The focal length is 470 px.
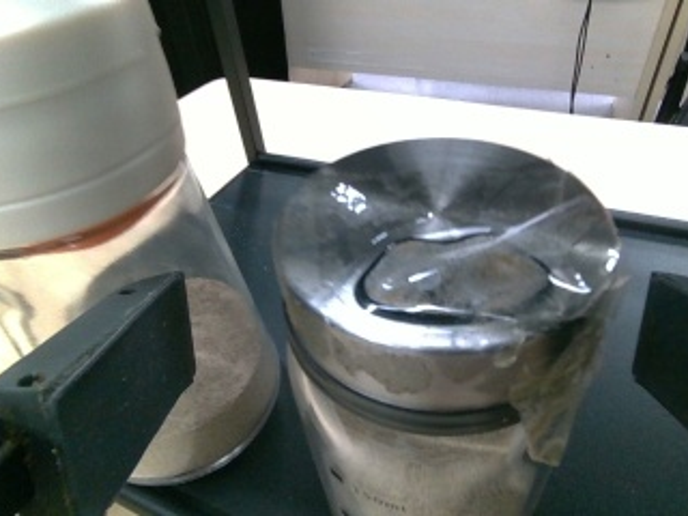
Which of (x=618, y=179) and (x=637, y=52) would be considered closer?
(x=618, y=179)

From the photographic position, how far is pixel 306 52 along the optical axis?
1.750 m

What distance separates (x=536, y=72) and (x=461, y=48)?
9.88 inches

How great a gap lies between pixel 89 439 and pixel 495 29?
5.308ft

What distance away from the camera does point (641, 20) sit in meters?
1.242

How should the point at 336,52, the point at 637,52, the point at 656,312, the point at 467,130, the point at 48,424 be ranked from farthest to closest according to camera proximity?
the point at 336,52, the point at 637,52, the point at 467,130, the point at 656,312, the point at 48,424

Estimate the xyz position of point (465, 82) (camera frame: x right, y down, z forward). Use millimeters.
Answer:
(411, -591, 1558)

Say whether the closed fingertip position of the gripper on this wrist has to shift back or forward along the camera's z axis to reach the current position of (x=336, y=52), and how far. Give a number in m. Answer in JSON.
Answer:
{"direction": "forward", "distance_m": 1.584}

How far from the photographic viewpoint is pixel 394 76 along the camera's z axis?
65.13 inches

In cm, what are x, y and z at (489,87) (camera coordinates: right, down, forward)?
(48.2, -56.7, 152.6)

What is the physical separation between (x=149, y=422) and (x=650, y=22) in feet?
5.248

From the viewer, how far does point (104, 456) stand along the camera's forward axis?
2.69 inches

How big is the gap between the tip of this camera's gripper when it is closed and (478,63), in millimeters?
1589

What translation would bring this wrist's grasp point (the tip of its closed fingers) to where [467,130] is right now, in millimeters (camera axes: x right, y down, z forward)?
(103, -129, 329)

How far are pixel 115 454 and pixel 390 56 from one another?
1722mm

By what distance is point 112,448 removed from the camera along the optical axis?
0.071 meters

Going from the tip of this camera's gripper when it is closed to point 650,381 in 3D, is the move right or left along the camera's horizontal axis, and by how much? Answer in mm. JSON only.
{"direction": "right", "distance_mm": 45}

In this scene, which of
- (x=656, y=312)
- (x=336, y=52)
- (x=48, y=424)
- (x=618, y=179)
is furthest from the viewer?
(x=336, y=52)

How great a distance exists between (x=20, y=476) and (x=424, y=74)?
1706 mm

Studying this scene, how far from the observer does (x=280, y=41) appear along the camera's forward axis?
142.8 cm

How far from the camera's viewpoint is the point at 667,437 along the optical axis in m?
0.194

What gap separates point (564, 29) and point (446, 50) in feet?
1.189

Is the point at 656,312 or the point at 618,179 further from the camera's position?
the point at 618,179

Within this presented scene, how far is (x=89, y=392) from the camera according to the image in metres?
0.065

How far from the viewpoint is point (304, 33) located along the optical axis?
5.600 feet

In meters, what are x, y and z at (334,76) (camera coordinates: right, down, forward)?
(-0.034, -0.680, 1.759)
